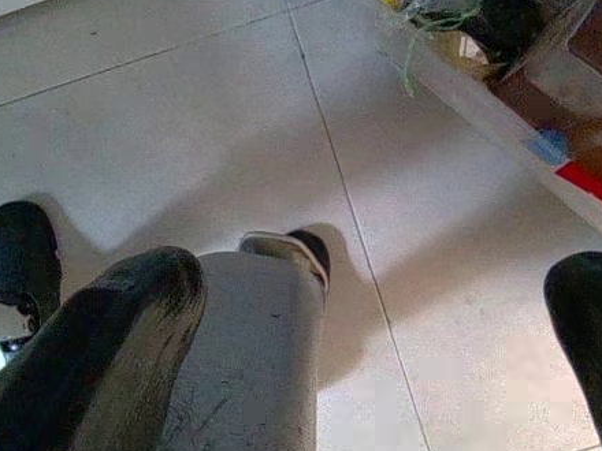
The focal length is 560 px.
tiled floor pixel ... 441,283
